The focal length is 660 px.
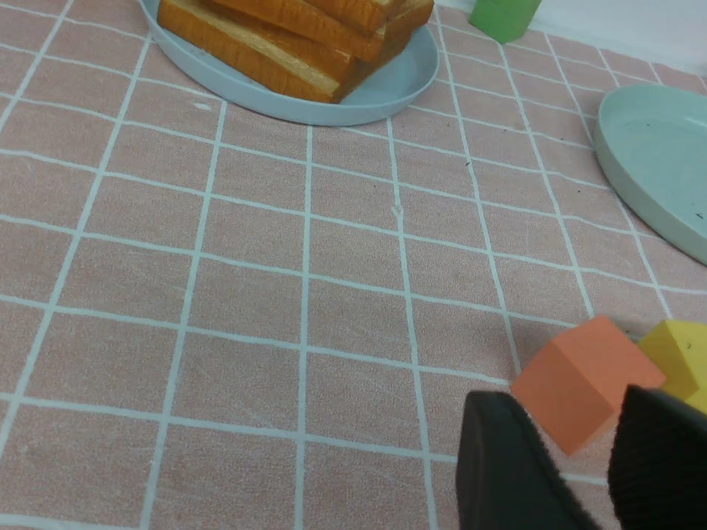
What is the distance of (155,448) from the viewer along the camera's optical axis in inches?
7.87

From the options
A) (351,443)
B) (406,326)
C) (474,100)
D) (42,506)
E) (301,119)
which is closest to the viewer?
(42,506)

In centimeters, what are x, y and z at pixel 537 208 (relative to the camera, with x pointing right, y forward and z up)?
(9.9, 36.8, 3.0)

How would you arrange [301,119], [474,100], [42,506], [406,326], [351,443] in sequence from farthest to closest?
[474,100] → [301,119] → [406,326] → [351,443] → [42,506]

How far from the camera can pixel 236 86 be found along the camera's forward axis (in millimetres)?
333

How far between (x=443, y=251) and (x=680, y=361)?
0.107 m

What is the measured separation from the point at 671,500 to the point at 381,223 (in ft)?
0.724

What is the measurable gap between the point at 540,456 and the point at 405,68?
1.197 ft

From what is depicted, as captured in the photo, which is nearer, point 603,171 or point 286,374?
point 286,374

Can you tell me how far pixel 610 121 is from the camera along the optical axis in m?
0.463

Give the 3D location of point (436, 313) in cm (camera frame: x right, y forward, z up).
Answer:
(3.5, 28.1, -2.1)

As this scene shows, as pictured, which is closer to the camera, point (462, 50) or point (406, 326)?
point (406, 326)

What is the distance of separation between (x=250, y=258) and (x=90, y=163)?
8.1cm

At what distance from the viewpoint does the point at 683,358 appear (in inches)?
9.75

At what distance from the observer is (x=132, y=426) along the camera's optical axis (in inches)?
7.98

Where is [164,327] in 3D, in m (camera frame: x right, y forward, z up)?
(-0.067, 0.231, -0.022)

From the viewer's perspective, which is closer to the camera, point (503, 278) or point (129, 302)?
point (129, 302)

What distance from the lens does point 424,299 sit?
0.933ft

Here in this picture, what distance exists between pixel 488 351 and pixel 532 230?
0.098 metres

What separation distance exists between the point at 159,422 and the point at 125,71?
201mm

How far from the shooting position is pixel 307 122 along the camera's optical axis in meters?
0.352

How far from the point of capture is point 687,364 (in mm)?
246

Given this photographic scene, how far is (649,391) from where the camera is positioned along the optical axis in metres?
0.116
